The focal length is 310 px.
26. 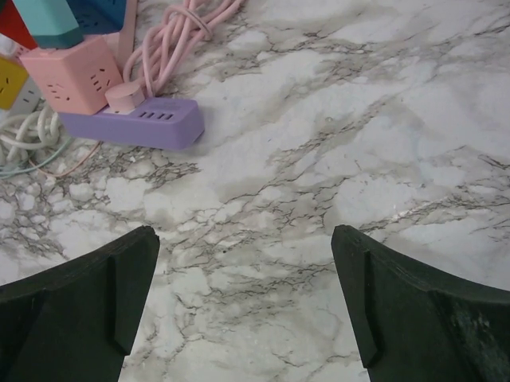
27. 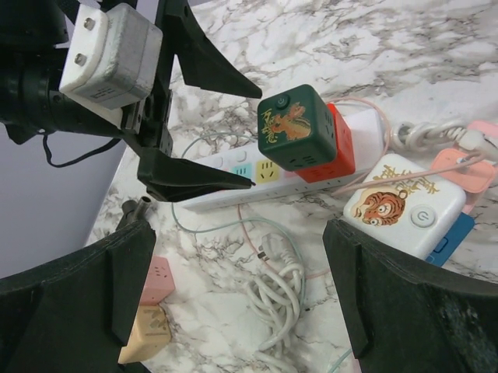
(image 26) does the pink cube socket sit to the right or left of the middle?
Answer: left
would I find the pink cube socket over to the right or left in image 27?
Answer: left
